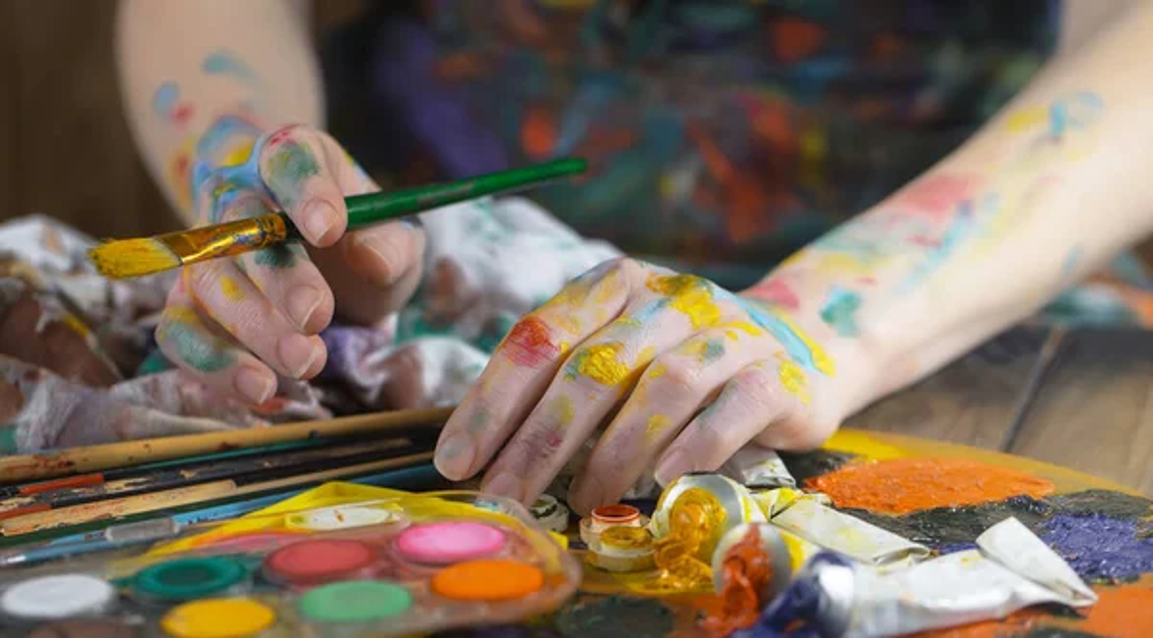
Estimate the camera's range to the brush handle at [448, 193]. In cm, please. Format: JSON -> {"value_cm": 71.1}
